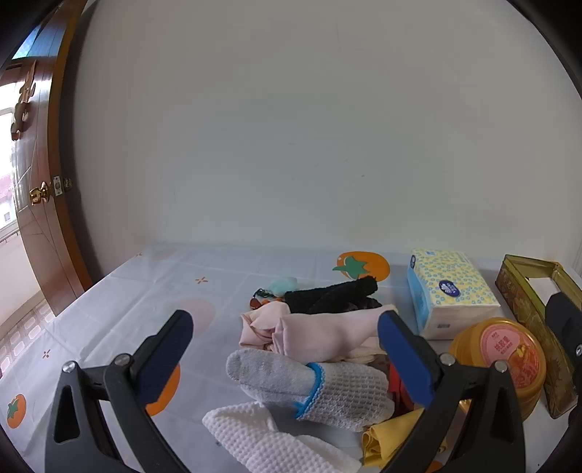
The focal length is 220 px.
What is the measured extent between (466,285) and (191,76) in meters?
0.535

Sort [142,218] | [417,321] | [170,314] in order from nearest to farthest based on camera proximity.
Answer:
[417,321] < [170,314] < [142,218]

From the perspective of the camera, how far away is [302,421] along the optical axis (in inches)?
5.24

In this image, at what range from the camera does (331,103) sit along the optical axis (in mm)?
288

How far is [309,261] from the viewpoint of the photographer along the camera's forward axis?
36.8cm

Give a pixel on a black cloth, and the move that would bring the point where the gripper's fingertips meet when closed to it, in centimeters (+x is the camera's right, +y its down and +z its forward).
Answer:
(331,297), offset (4.6, 1.4, 8.2)

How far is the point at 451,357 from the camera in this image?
0.061 meters

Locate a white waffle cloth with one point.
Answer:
(262, 444)

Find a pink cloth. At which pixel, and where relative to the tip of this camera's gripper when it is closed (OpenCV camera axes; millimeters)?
(320,333), offset (25, 27, 20)

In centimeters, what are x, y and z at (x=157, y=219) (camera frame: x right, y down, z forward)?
(-30.4, -6.5, 46.8)

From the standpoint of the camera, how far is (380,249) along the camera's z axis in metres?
0.380

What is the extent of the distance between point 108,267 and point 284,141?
0.737 meters

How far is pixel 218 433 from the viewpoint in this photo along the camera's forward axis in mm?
106

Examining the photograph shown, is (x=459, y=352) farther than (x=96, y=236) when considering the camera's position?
No

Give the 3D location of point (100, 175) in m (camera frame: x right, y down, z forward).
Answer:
(-0.536, -0.206, 0.458)

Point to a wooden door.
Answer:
(40, 204)

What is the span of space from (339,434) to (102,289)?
0.411 m

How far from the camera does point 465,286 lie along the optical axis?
0.176m

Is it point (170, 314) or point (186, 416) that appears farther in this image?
point (170, 314)

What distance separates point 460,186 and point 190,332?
421mm

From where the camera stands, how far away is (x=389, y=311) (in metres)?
0.103
